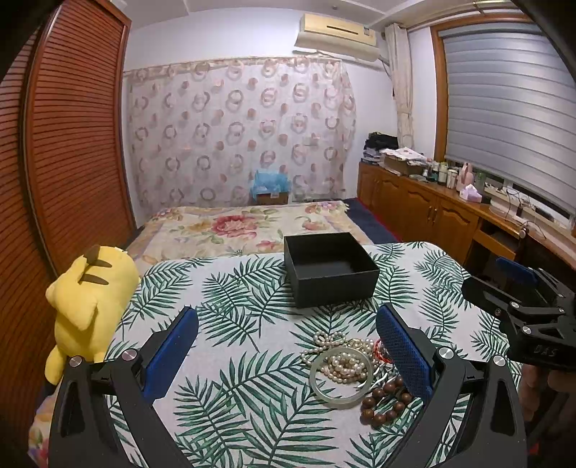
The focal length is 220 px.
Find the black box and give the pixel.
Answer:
[329, 270]

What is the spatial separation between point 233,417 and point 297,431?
0.07 metres

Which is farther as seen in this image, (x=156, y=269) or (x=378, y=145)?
(x=378, y=145)

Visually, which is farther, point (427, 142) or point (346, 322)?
point (427, 142)

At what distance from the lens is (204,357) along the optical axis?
0.775 ft

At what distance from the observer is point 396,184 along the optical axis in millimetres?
1697

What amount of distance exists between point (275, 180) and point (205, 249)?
51.75 inches

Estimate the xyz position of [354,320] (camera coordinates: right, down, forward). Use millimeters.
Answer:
(96, 109, 295)

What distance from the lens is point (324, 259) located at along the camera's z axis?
41.9cm

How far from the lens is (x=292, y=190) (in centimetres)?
222.8

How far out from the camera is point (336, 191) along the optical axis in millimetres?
2288

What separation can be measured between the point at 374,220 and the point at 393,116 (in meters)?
1.62

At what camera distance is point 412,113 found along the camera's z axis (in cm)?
170.8

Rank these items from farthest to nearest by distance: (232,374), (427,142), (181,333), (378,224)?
(427,142) → (378,224) → (232,374) → (181,333)

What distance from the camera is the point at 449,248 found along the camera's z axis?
1211 millimetres

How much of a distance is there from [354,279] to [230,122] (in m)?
2.02

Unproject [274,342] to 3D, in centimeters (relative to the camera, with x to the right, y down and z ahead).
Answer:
(-1.7, 12.5, 26.5)

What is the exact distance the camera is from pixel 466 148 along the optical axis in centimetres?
128.3
